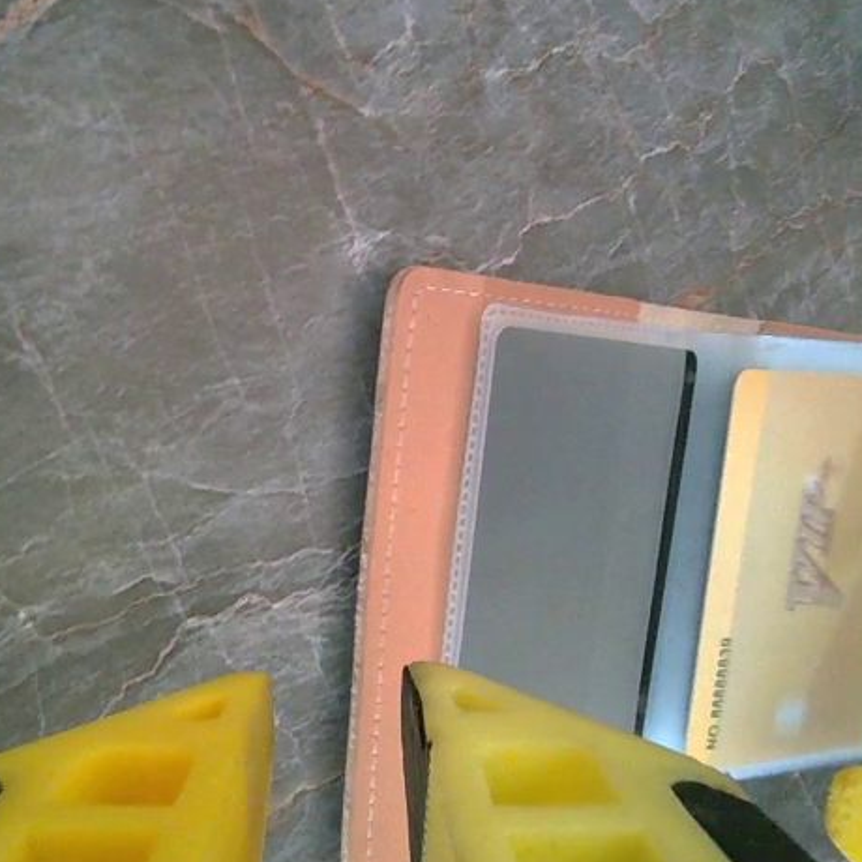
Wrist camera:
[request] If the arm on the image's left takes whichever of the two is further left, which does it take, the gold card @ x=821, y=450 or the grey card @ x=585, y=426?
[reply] the grey card
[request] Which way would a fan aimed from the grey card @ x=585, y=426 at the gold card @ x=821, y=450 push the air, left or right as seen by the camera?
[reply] right
